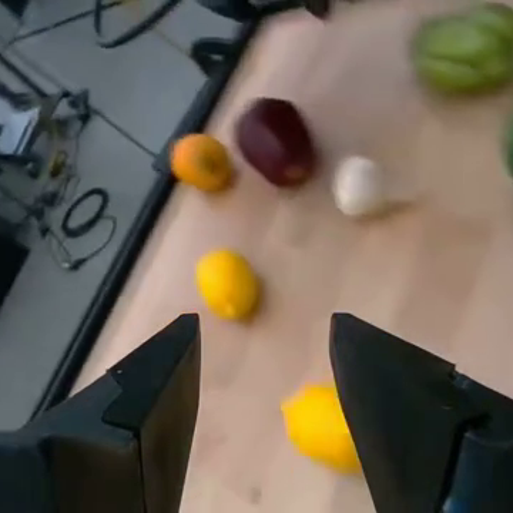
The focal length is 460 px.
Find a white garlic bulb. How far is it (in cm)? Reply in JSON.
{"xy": [359, 194], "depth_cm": 36.1}
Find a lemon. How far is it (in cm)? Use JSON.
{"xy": [312, 413], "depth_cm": 28.9}
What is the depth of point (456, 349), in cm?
30.3
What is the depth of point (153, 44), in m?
2.996
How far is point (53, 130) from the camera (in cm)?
308.1
